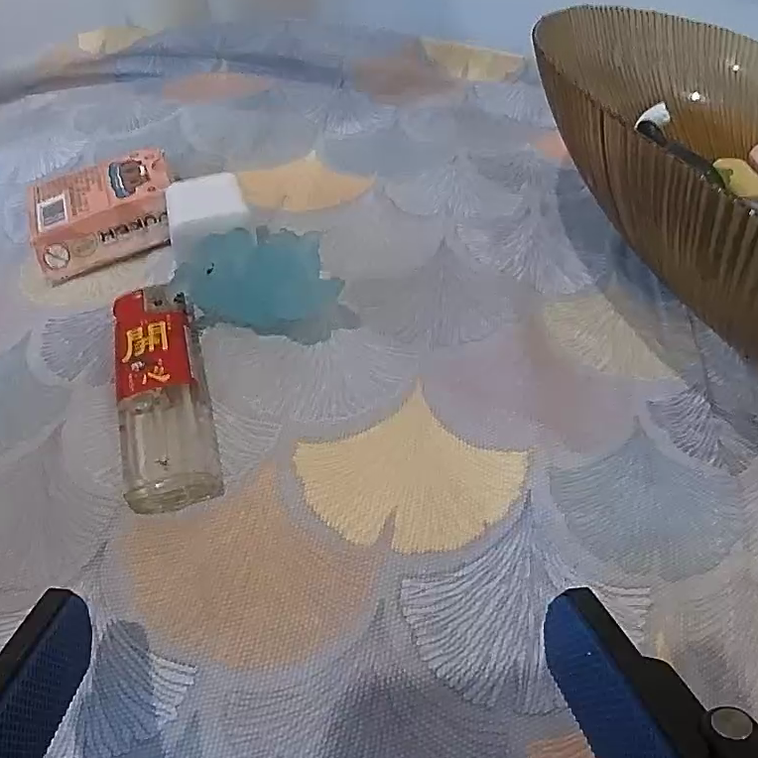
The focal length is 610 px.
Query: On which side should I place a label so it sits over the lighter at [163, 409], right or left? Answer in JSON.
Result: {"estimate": "left"}
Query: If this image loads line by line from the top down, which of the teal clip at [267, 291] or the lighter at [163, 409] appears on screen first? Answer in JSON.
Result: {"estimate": "the teal clip"}
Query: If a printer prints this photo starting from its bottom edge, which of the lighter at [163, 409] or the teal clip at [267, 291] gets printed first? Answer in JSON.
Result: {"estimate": "the lighter"}
